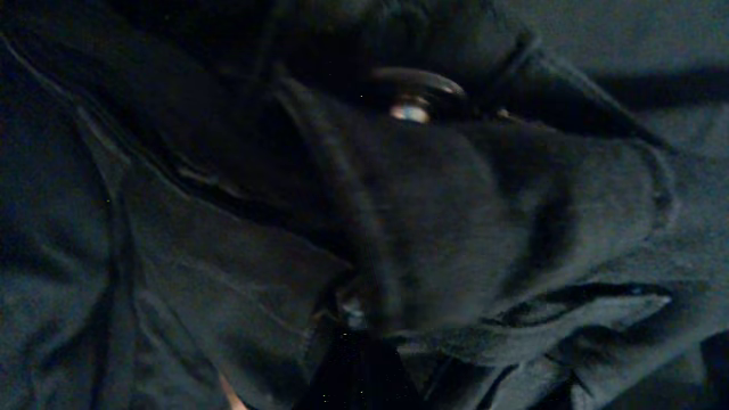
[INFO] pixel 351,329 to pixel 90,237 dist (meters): 0.10
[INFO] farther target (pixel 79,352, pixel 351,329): pixel 79,352
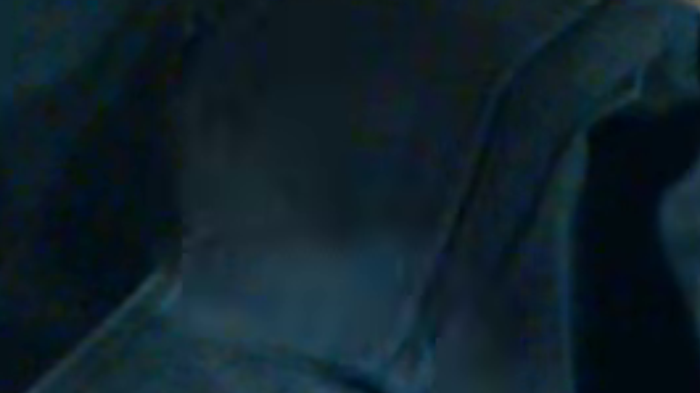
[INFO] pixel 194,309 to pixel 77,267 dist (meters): 0.06
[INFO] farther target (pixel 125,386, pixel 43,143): pixel 43,143
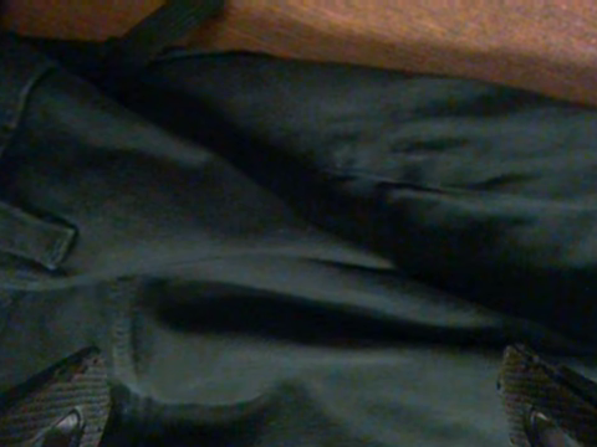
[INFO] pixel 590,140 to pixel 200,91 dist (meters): 0.16
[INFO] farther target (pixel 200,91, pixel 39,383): pixel 200,91
